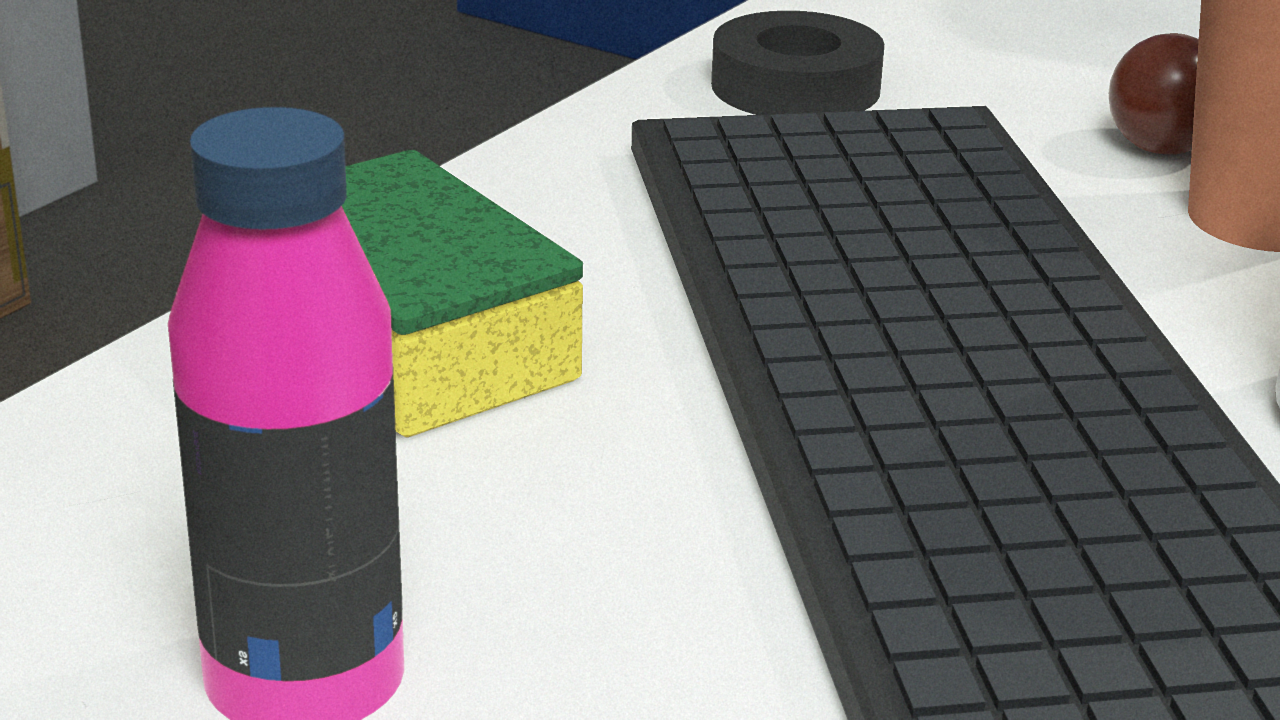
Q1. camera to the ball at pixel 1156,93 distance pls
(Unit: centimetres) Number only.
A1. 71.8

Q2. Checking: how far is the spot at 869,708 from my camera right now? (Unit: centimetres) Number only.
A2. 44.9

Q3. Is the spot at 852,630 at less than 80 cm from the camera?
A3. Yes.

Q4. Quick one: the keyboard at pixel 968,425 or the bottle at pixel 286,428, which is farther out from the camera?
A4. keyboard

